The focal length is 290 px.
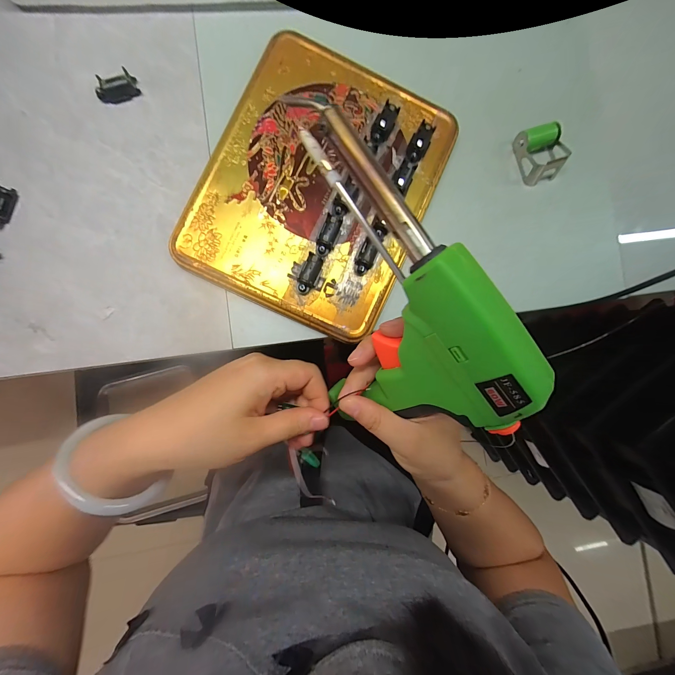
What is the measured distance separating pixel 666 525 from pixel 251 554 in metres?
0.636

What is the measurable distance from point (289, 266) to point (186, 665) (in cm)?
26.0

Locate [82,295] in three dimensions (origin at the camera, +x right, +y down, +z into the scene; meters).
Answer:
(-0.225, -0.037, 0.255)

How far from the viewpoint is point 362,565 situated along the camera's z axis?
0.710 feet

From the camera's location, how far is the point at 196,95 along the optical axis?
266 mm

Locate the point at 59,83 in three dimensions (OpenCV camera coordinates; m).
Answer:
(-0.246, -0.225, 0.256)

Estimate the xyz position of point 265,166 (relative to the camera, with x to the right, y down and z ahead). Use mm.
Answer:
(-64, -152, 257)

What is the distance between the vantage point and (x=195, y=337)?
26.3 centimetres

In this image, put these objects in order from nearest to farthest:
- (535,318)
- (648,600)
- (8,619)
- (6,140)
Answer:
(8,619) → (6,140) → (535,318) → (648,600)

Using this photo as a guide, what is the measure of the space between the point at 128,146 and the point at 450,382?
13.23 inches

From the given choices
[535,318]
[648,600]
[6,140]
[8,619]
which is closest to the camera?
[8,619]

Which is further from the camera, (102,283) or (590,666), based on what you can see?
(102,283)

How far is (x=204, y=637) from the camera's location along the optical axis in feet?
0.531

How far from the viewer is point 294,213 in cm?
25.9

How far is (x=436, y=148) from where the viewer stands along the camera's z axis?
0.270 m

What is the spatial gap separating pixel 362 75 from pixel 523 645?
454mm

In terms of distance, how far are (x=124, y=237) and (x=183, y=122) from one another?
119mm

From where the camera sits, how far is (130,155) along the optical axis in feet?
0.865

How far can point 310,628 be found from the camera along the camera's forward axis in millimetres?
188

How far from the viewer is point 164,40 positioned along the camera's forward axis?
26.8cm

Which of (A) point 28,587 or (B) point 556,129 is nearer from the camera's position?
(A) point 28,587

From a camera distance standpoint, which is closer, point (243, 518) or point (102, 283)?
point (102, 283)

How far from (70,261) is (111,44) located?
20.2 centimetres
